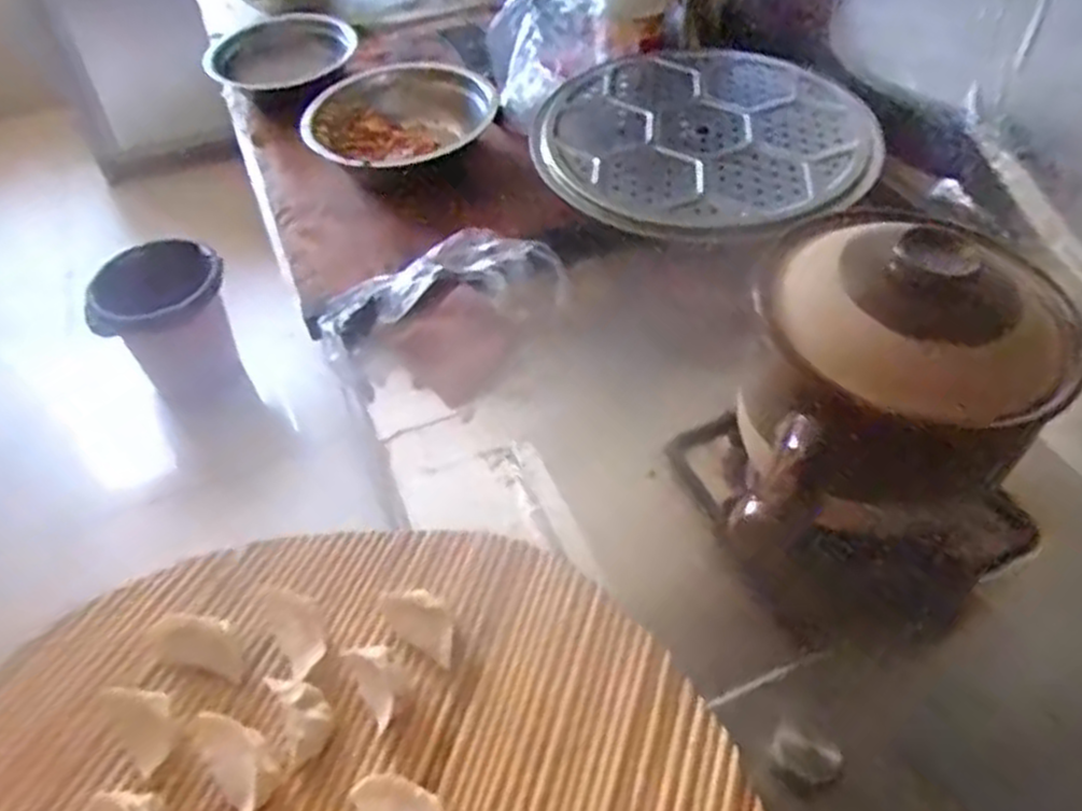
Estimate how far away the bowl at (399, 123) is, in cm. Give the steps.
Opposite edges: (304, 144), (495, 89)
Physical span ≈ 22.9 cm
Span in the image = √((495 - 304)² + (144 - 89)²) = 199 px
Focal length ≈ 850 px
Depth = focal length × physical span / span in the image = 850 × 22.9 / 199 = 97.8 cm
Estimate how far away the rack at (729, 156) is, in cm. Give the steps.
Opposite edges: (528, 145), (885, 145)
Physical span ≈ 36.0 cm
Span in the image = 885 - 528 = 357 px
Depth = focal length × physical span / span in the image = 850 × 36.0 / 357 = 85.7 cm
